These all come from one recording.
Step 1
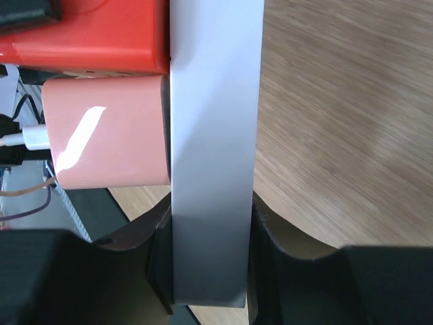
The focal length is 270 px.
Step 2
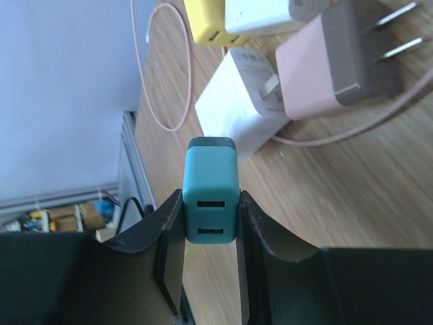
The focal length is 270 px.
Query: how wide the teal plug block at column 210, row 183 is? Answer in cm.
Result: 2.6 cm
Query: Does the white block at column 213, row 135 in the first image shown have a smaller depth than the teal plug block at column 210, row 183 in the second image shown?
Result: Yes
